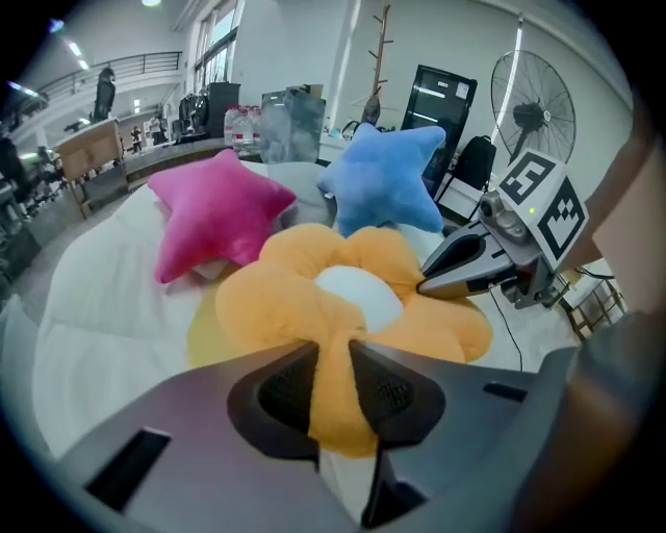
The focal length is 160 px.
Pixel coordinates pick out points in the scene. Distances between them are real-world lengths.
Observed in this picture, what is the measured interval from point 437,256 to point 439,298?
5.3 centimetres

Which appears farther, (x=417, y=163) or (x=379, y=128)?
(x=379, y=128)

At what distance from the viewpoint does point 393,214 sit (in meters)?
0.302

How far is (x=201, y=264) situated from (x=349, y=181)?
0.360 meters

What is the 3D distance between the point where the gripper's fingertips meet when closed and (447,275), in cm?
12.0

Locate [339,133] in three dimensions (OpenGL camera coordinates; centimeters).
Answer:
(10.6, 154.4, -158.4)

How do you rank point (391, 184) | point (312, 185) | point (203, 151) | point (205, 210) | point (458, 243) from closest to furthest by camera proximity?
1. point (458, 243)
2. point (205, 210)
3. point (391, 184)
4. point (312, 185)
5. point (203, 151)

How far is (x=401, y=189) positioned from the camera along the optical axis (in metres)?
0.268

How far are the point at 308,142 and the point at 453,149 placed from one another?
148.8cm

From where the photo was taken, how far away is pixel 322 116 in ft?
4.773

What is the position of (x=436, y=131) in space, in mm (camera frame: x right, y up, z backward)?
(228, 283, -243)

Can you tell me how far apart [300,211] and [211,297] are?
318mm

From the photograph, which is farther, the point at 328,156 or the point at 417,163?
the point at 328,156

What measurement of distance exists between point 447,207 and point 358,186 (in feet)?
5.153

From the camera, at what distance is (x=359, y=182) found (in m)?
0.303

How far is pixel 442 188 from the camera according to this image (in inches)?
50.09

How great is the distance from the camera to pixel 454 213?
132.4cm

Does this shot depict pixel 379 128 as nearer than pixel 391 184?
No

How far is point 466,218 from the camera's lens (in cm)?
126.1

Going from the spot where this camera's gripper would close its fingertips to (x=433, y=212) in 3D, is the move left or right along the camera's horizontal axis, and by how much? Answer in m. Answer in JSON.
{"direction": "right", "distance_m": 0.184}

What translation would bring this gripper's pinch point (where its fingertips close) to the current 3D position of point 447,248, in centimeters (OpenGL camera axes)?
(13.4, 7.0, -5.5)

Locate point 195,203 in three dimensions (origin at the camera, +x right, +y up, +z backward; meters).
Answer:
(-0.233, 0.101, -0.212)

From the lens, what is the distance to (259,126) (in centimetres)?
142.4

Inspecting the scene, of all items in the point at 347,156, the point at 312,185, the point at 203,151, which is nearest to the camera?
the point at 347,156

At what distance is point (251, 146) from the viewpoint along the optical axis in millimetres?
1599

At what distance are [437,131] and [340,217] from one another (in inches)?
11.77

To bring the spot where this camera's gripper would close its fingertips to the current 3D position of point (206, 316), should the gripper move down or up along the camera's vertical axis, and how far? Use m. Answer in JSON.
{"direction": "down", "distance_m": 0.038}
